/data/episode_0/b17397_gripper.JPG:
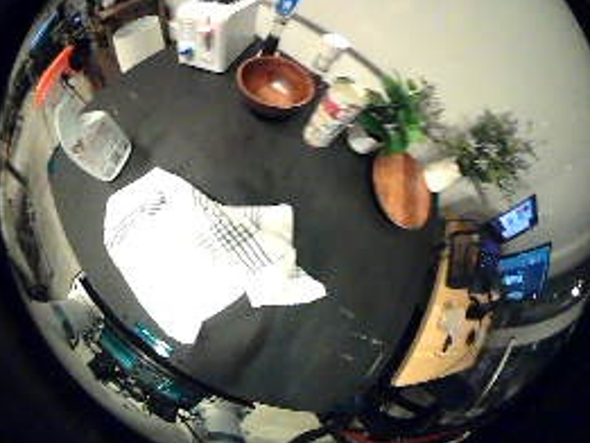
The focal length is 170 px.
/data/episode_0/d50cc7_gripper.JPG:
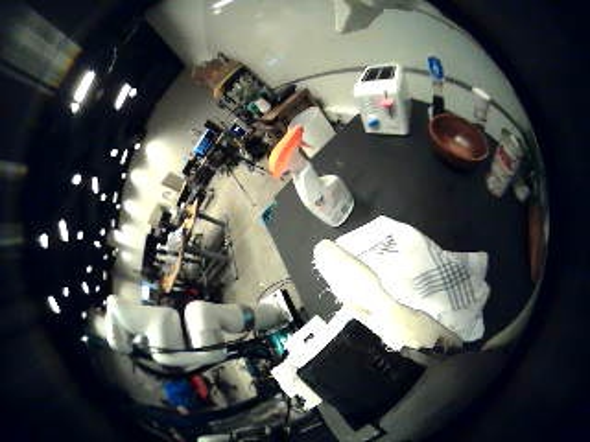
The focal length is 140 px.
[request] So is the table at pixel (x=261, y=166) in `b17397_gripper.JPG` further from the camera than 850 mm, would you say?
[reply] No.
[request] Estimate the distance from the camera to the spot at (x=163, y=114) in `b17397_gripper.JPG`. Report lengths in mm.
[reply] Approx. 284 mm.
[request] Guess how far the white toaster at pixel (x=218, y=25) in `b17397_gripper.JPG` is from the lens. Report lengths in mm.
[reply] Approx. 184 mm.
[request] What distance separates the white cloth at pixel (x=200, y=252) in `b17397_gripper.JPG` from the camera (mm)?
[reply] Approx. 284 mm.
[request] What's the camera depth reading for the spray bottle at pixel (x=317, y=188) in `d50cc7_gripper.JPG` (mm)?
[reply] Approx. 278 mm.
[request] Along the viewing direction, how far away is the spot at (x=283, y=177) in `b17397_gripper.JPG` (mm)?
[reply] Approx. 365 mm.
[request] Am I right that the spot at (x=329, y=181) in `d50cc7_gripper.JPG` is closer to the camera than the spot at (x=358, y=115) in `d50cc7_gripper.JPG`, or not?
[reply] Yes.
